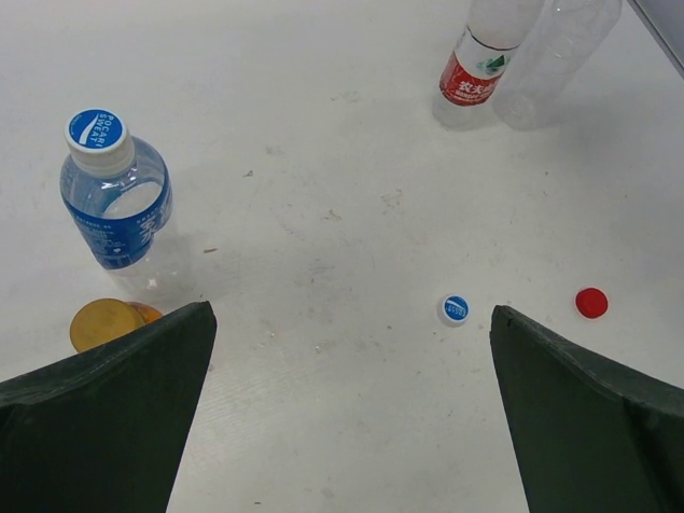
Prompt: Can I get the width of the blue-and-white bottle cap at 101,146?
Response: Roughly 29 mm.

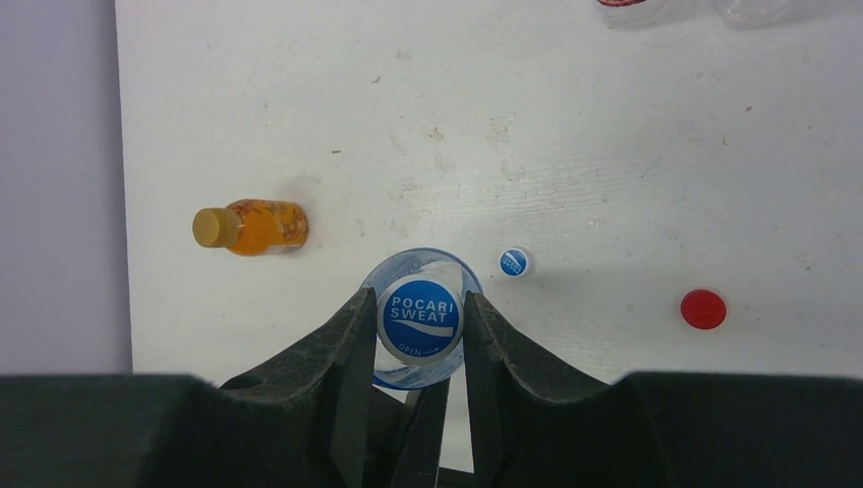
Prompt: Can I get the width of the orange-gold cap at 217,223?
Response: Roughly 45 mm.

